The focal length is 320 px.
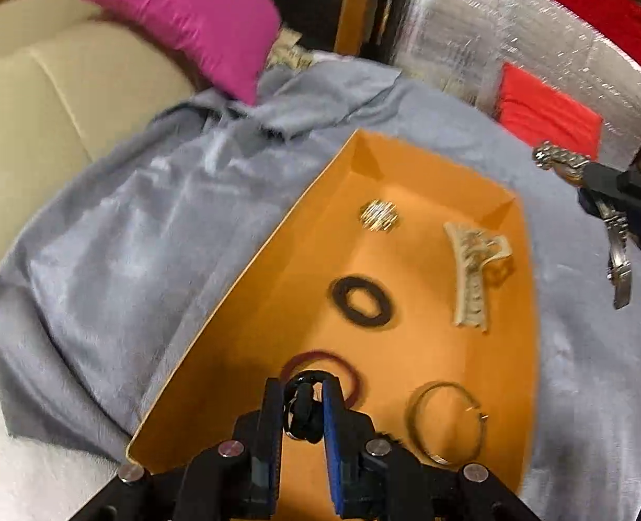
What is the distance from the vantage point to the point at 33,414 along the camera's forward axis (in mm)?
152

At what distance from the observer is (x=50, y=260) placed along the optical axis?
23.3 cm

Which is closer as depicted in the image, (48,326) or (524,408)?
(524,408)

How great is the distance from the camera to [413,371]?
0.215m

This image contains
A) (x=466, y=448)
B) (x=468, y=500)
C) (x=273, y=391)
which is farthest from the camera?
(x=466, y=448)

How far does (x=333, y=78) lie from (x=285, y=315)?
50.8 cm

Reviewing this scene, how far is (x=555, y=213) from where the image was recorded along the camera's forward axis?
50.4cm

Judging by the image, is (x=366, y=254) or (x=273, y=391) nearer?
(x=273, y=391)

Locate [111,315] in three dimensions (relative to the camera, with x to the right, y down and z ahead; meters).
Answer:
(-0.165, 0.039, 0.214)

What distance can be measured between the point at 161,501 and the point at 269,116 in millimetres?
474

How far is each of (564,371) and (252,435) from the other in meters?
0.305

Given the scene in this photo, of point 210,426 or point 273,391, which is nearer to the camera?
point 273,391

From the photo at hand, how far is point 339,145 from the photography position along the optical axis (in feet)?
1.488

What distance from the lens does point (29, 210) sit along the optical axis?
0.238 meters

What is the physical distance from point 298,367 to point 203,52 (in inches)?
16.86

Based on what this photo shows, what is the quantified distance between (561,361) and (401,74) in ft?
2.210

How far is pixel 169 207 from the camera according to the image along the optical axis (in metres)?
0.301

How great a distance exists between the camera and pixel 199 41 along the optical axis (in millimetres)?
352

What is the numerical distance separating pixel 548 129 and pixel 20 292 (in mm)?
1209

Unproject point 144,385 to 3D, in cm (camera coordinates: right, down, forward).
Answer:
(-12.5, 8.6, 19.1)

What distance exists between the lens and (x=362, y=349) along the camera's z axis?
0.221m

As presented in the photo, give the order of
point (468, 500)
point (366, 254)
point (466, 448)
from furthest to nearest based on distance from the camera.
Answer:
point (366, 254), point (466, 448), point (468, 500)

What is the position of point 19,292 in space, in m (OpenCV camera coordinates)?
(-0.283, 0.017, 0.204)
